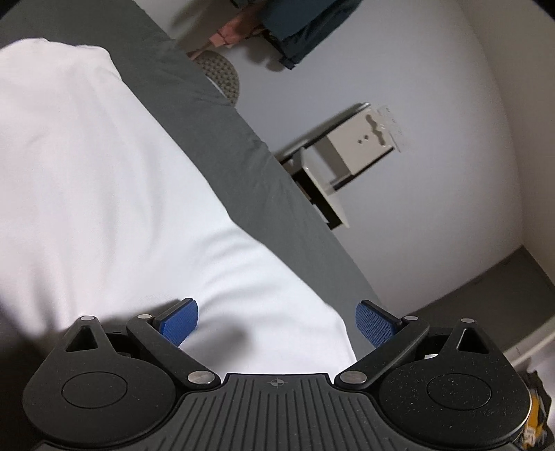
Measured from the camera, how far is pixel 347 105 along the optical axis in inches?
55.35

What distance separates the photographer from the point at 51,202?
0.297 feet

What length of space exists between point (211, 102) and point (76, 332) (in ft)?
1.30

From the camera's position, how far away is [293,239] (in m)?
0.34

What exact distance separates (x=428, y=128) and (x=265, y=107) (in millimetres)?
1088

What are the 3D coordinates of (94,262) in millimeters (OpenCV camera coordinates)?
(-86, 8, 104)

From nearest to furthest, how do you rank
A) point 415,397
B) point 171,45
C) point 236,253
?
point 415,397, point 236,253, point 171,45

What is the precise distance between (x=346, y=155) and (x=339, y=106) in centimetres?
31.4

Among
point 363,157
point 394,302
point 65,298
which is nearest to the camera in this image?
point 65,298

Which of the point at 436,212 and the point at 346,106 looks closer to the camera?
the point at 346,106

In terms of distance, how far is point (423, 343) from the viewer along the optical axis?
0.275 feet

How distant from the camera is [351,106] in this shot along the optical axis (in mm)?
1404

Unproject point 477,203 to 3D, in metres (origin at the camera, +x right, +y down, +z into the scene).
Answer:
(1.675, -0.339, 1.669)

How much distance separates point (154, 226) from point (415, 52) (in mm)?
1792

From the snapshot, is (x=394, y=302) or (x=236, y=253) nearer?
(x=236, y=253)

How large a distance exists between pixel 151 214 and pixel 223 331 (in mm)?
86

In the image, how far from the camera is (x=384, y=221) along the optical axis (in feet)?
6.00

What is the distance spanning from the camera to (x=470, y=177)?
5.123 ft

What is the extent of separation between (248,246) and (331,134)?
1422 millimetres

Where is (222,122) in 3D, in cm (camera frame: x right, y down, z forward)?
(-7.7, -18.3, 36.0)

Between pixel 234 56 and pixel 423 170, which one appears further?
pixel 423 170

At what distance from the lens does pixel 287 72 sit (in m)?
1.31

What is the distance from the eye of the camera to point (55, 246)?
0.283ft
